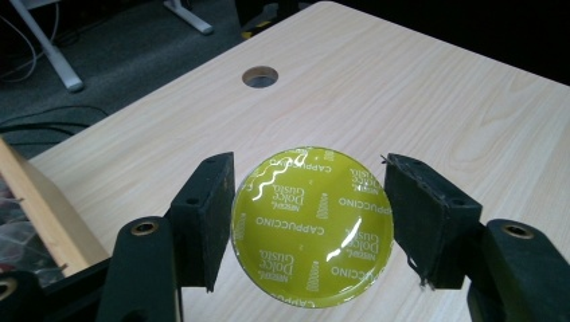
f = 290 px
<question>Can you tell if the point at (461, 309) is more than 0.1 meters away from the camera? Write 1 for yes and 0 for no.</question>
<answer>1</answer>
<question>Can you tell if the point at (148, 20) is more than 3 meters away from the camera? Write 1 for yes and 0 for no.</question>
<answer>0</answer>
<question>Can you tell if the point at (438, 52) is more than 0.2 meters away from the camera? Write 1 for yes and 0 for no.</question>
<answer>1</answer>
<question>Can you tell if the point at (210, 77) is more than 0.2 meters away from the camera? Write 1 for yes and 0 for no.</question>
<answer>1</answer>
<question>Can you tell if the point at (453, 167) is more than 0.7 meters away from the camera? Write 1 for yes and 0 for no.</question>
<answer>0</answer>
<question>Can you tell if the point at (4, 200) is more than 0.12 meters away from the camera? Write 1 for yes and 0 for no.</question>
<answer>1</answer>
